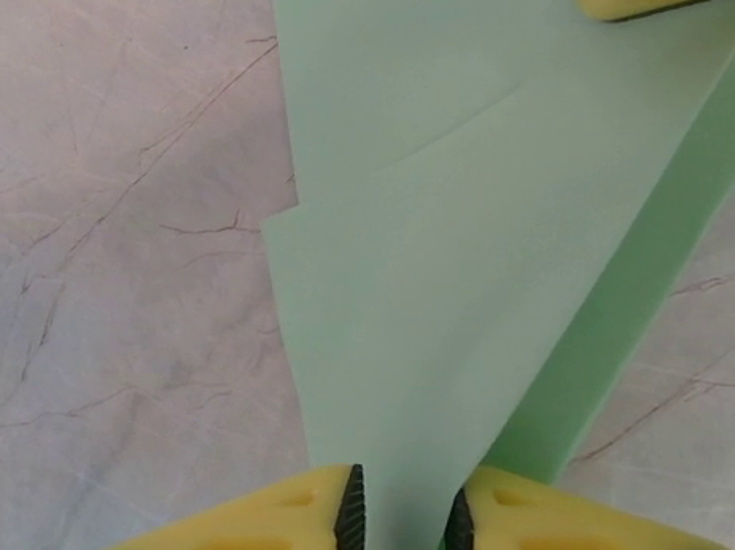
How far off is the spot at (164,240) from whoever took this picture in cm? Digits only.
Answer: 13.0
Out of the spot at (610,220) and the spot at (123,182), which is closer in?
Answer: spot at (610,220)
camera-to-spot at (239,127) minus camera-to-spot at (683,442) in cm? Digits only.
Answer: 2.5
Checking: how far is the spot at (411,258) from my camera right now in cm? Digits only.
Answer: 11.5
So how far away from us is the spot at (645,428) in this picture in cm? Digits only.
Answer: 10.4
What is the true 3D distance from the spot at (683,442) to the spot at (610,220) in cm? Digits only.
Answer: 4.0
